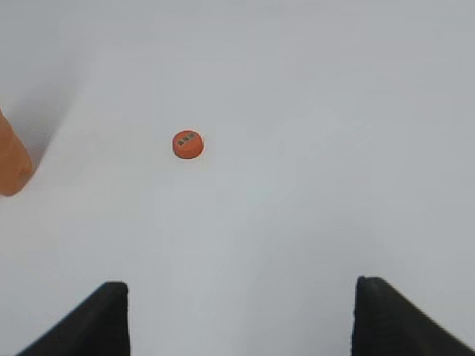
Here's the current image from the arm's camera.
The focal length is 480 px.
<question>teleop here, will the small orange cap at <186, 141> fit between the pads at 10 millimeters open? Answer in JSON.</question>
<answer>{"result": false}</answer>
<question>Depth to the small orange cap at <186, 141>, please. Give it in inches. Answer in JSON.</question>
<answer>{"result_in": 17.9}</answer>
